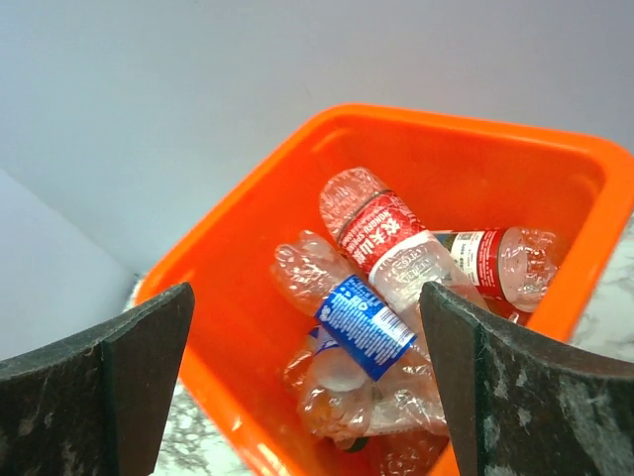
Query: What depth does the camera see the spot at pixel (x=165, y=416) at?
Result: That's 4.9 in.
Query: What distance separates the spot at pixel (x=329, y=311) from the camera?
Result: 13.0 in.
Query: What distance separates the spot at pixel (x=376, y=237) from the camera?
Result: Looks like 13.2 in.
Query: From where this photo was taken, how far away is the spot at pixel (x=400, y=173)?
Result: I'd say 16.5 in.
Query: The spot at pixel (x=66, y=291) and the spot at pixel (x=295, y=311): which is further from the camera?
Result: The farther one is the spot at pixel (x=66, y=291).
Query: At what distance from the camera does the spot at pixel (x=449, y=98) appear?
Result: It's about 22.0 in away.
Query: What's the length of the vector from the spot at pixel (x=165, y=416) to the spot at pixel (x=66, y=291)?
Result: 35.7 in
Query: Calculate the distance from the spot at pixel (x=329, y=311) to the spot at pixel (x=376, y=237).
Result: The distance is about 3.0 in.
